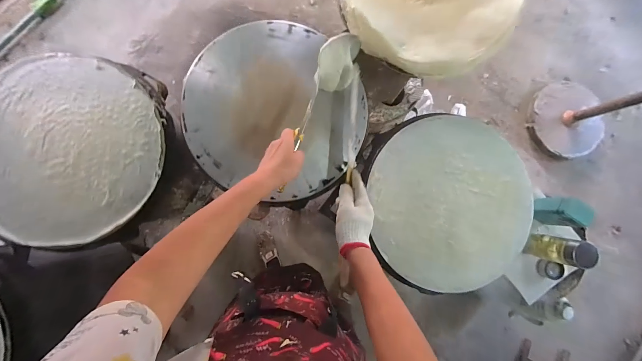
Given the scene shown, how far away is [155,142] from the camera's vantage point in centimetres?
59.2

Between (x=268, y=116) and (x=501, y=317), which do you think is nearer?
(x=268, y=116)

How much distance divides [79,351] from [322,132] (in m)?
0.499

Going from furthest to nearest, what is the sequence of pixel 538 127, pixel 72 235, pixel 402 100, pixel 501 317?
pixel 538 127 → pixel 501 317 → pixel 402 100 → pixel 72 235

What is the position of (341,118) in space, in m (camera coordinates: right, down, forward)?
(0.045, -0.138, 0.629)

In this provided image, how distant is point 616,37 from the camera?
1664 millimetres

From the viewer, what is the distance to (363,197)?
54.4cm

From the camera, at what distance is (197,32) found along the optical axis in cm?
146.6

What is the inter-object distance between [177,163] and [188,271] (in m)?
0.409

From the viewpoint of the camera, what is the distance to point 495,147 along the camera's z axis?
2.099ft

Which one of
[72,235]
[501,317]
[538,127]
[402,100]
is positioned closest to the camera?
[72,235]

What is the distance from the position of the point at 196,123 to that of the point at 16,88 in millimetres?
370

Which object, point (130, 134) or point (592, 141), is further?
point (592, 141)

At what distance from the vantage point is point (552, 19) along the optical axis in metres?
1.562

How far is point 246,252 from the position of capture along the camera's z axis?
140.1 cm

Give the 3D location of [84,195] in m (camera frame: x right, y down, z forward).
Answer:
(-0.475, 0.031, 0.572)

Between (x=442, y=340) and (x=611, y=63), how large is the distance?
1.848m

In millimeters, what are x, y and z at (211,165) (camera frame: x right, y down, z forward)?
(-231, -32, 596)

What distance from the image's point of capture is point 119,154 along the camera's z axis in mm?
585

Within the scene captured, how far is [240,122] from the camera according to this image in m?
0.610

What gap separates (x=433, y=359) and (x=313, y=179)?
1.224 feet

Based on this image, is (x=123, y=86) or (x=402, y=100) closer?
(x=123, y=86)

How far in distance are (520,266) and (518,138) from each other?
923mm
